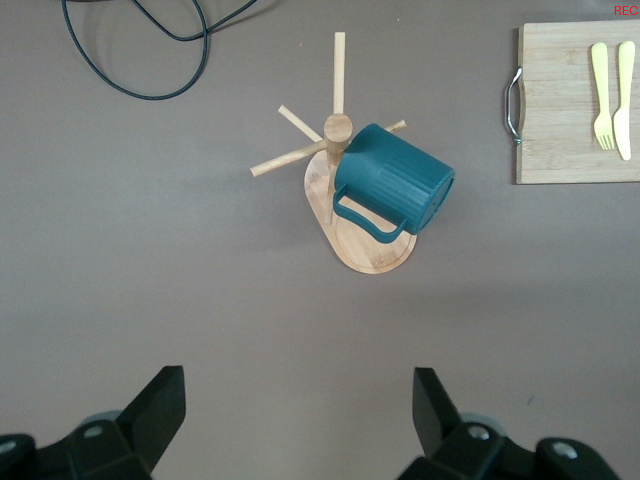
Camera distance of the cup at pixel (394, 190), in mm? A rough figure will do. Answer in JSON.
{"answer_mm": 359}
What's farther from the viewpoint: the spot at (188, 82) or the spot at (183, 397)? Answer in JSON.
{"answer": "spot at (188, 82)"}
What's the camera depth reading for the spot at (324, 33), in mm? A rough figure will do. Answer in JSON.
{"answer_mm": 600}
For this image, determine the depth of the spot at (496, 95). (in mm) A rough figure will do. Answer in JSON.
{"answer_mm": 602}
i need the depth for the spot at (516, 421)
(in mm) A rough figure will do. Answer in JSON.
{"answer_mm": 645}
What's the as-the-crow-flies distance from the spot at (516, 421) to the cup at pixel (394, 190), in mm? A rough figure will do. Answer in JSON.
{"answer_mm": 518}
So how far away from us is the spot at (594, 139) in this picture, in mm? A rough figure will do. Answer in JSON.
{"answer_mm": 588}
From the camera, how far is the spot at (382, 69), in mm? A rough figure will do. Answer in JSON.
{"answer_mm": 602}
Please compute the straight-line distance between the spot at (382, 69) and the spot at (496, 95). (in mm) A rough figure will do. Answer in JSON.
{"answer_mm": 183}
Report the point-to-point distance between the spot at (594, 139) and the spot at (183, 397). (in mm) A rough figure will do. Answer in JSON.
{"answer_mm": 678}
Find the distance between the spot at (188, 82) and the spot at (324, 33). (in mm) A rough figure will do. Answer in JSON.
{"answer_mm": 227}
